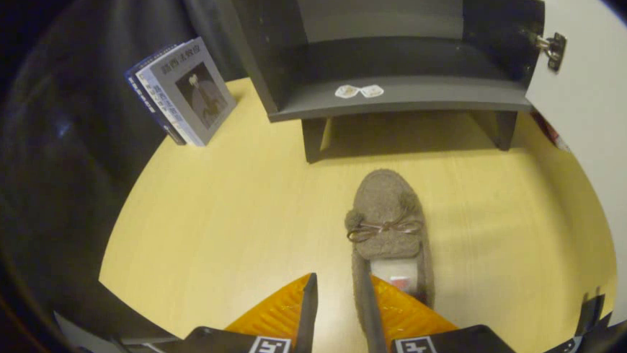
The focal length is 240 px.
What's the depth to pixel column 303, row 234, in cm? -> 29.1
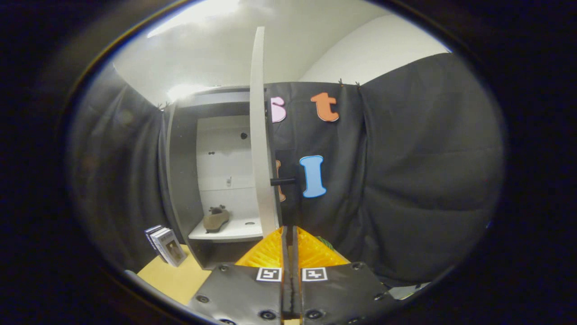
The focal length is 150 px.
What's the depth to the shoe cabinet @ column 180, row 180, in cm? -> 42.2
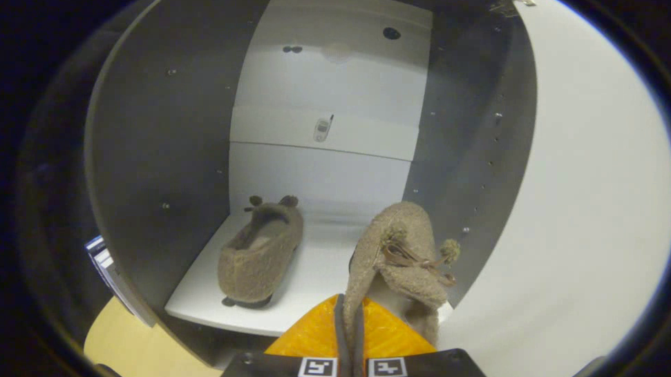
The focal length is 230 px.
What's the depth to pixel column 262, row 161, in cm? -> 40.3
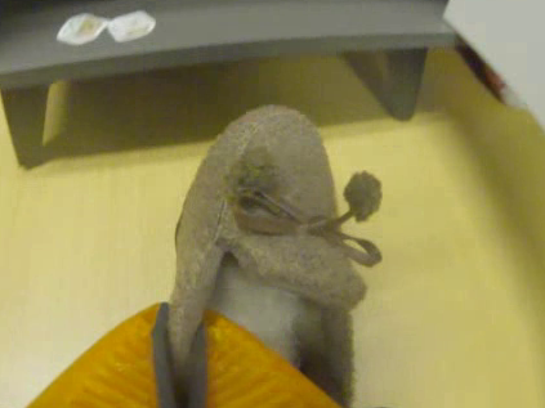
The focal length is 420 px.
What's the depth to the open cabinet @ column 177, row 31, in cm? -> 20.9
